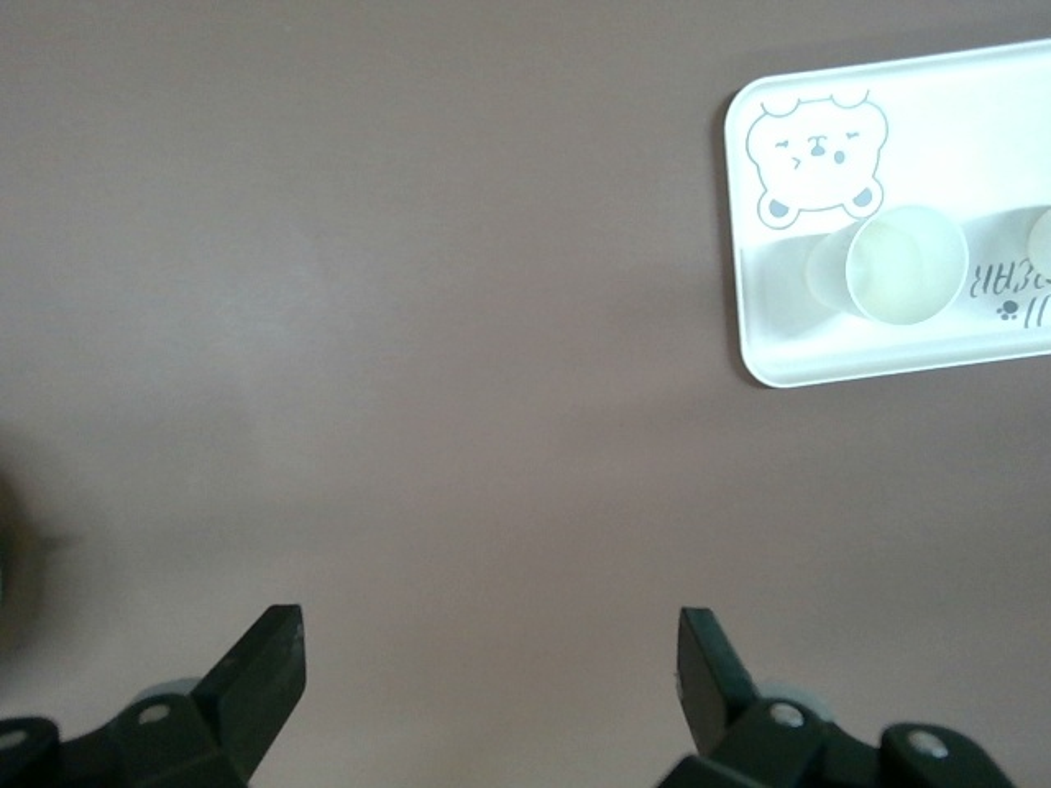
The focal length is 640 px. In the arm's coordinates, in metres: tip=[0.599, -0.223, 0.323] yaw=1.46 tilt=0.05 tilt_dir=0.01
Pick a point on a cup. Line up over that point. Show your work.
Cup: pixel (892, 270)
Where the gripper would land: (515, 424)
Gap right in the picture ≈ 0.278 m
Gap up in the picture ≈ 0.113 m
Picture right, in the arm's axes = (cos(yaw), sin(yaw)) = (cos(1.46), sin(1.46)) = (0.111, 0.994)
Picture up, in the arm's axes = (-sin(yaw), cos(yaw)) = (-0.994, 0.111)
Move = gap right · picture right + gap up · picture up = 0.278 · (0.111, 0.994) + 0.113 · (-0.994, 0.111) = (-0.081, 0.289) m
New position = tip + move = (0.599, -0.223) + (-0.081, 0.289) = (0.518, 0.066) m
Distance to move = √((-0.081)² + 0.289²) = 0.300 m
Lined up before moving (within 0.02 m)? 0.300 ≥ 0.02, so no
